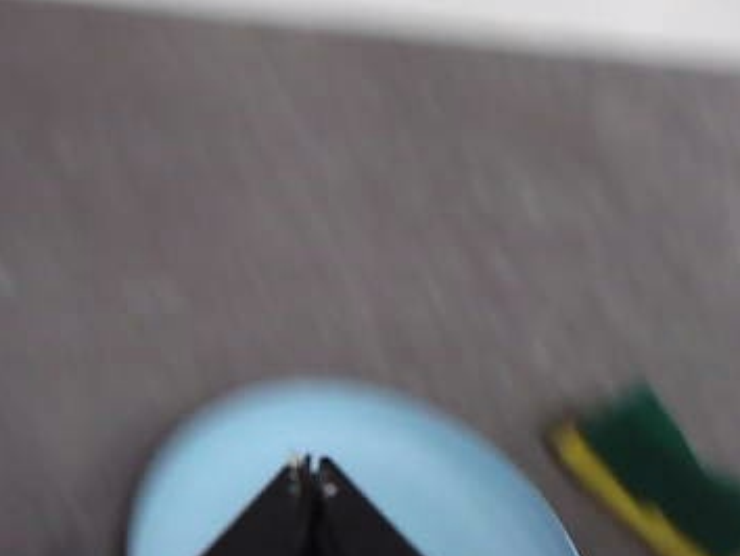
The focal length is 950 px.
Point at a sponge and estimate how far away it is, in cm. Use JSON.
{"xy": [669, 490], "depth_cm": 48.4}
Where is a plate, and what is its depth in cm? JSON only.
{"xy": [465, 517], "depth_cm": 44.4}
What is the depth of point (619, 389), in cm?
56.4
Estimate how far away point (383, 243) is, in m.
0.601
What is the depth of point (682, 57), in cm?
100.9
